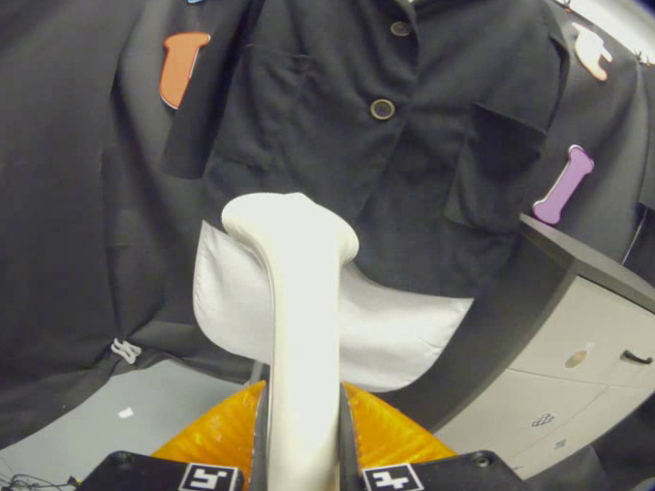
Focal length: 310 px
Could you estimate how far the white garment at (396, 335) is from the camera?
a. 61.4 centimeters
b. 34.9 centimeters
b
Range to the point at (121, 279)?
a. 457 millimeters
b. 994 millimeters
b
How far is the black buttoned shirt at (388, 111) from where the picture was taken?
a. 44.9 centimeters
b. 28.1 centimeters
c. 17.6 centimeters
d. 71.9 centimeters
b
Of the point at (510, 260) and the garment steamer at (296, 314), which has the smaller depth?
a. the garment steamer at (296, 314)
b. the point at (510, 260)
a
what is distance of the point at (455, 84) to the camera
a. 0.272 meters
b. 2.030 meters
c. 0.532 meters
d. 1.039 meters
a
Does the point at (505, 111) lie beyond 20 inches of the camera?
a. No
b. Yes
a
